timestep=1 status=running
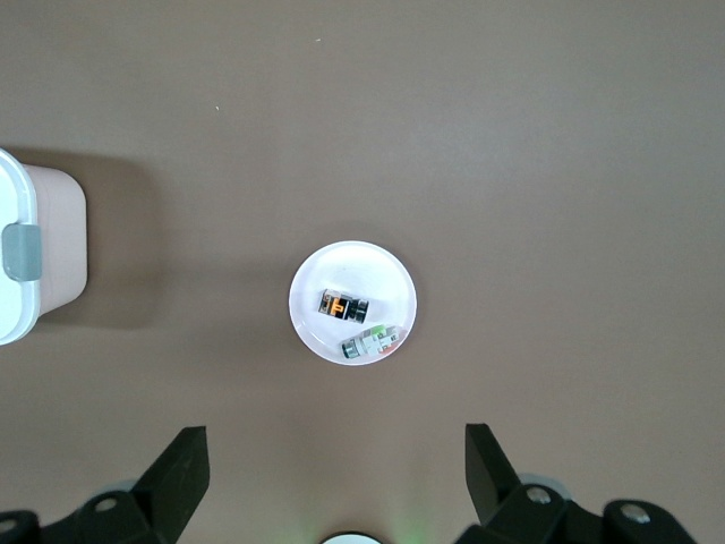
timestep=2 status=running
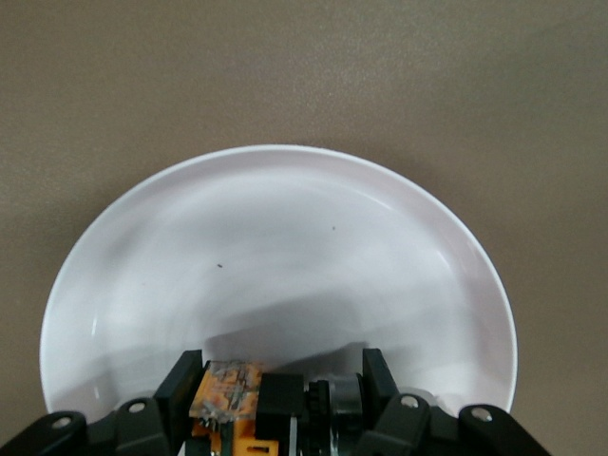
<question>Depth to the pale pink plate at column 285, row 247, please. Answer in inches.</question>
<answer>Around 5.8 inches.</answer>
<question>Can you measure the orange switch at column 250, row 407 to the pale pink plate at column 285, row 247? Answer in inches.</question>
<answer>approx 2.4 inches</answer>
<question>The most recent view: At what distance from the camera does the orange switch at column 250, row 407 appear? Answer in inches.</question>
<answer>It's 5.1 inches away.</answer>
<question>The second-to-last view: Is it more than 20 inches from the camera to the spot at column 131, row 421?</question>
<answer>yep</answer>
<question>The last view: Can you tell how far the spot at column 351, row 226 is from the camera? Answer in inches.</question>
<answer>Looks like 5.7 inches.</answer>
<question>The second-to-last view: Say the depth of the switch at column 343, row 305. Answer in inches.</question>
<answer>Depth: 24.4 inches.</answer>
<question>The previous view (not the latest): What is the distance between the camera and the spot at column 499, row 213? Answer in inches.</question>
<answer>24.4 inches from the camera.</answer>
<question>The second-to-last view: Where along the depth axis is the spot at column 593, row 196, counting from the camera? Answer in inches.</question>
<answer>Roughly 24.1 inches from the viewpoint.</answer>
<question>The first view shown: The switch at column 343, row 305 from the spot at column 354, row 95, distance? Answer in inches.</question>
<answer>It's about 11.4 inches.</answer>
